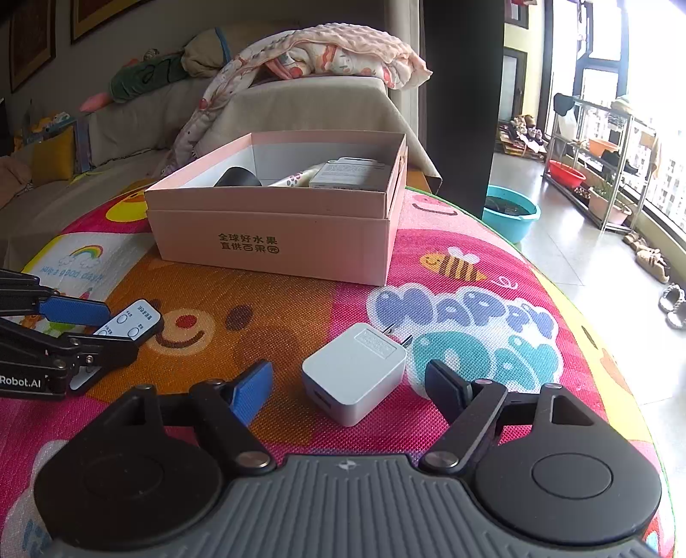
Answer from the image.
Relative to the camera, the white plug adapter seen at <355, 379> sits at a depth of 0.136 m.
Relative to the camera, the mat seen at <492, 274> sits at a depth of 0.233 m.
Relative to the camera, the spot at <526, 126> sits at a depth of 2.661 m.
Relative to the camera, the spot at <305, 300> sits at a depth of 0.211 m.
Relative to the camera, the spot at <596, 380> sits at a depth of 0.164 m.
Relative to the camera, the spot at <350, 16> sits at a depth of 0.806 m.
